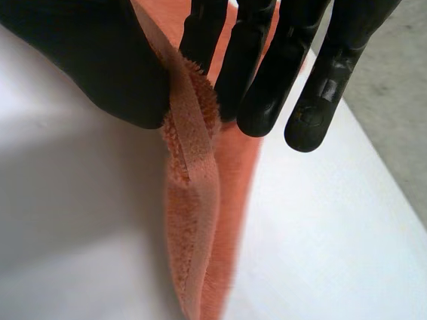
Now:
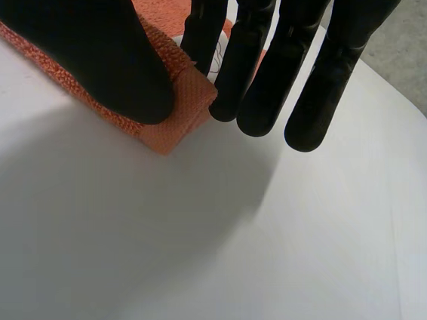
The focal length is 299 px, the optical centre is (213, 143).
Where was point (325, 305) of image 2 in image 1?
out of view
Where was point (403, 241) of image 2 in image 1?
out of view
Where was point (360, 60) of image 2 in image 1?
[420, 223]
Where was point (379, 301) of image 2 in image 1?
out of view
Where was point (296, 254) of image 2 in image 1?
out of view
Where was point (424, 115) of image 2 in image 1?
out of view
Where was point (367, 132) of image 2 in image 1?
out of view
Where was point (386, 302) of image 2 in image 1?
out of view
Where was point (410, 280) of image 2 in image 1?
out of view
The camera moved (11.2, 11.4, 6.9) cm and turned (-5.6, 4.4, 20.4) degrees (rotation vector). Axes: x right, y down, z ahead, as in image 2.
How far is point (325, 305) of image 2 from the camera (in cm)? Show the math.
In image 1: out of view, so can't triangulate
Estimated depth ≈ 13.4 cm
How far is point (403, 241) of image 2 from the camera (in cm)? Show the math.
In image 1: out of view, so can't triangulate
Estimated depth ≈ 20.7 cm
